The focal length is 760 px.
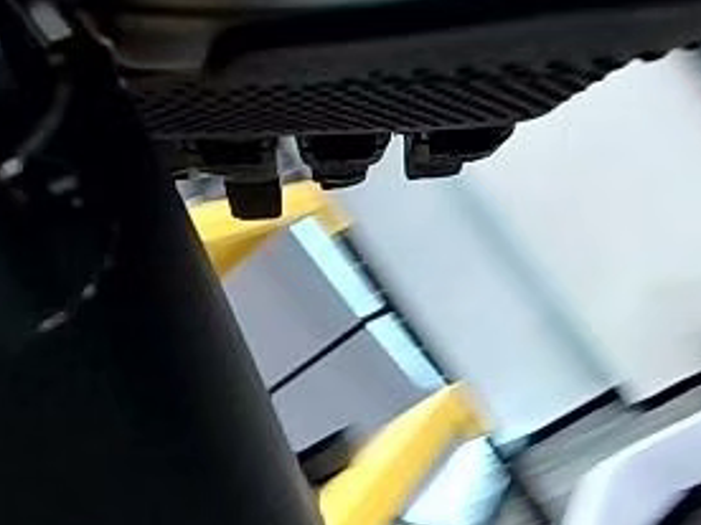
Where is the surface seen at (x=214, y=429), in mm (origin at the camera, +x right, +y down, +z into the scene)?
(-12, 15, 66)

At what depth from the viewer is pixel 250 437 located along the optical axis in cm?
7.0

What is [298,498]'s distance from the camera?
7.7 centimetres

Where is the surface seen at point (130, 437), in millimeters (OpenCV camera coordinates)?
(-18, 15, 61)

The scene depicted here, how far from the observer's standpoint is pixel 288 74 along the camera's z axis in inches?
2.75

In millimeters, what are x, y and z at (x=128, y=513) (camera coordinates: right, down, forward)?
(-19, 21, 62)

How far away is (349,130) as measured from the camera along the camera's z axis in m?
0.093

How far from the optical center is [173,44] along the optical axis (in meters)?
0.062

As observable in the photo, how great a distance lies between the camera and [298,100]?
0.077m

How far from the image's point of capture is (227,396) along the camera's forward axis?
0.068m

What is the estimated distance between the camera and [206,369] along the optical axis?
2.62 inches

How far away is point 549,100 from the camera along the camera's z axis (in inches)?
3.39
